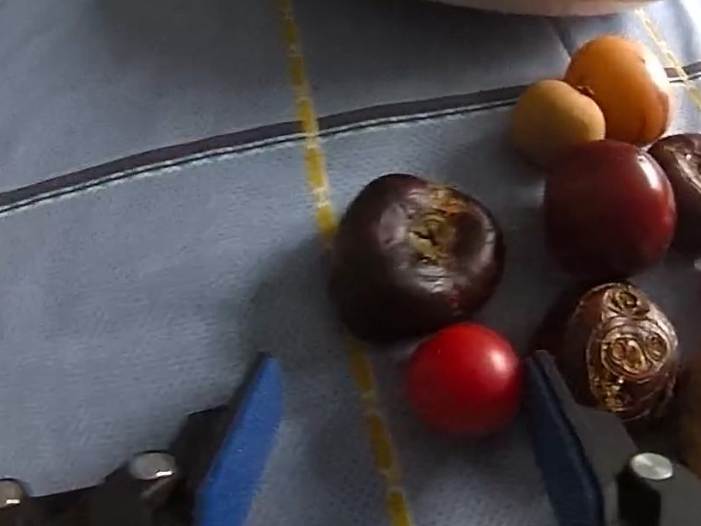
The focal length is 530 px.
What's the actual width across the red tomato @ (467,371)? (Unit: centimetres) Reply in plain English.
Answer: For the red tomato @ (467,371), the width is 2.6 cm.
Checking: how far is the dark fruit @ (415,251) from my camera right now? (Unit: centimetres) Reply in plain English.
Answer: Measured from the camera, the dark fruit @ (415,251) is 12.6 cm away.
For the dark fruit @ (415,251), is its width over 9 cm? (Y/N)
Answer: N
